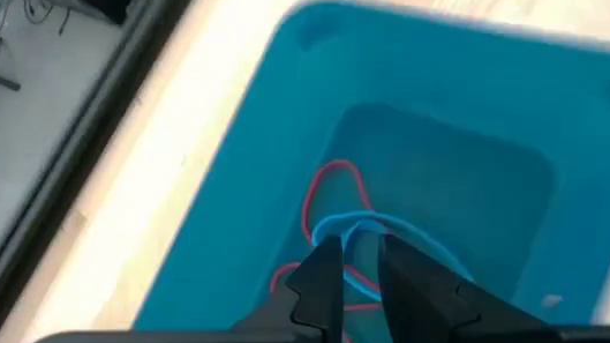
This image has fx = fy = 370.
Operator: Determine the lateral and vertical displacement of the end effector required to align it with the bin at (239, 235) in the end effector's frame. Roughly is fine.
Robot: left 5 cm, down 2 cm
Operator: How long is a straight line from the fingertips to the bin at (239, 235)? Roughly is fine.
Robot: 7 cm
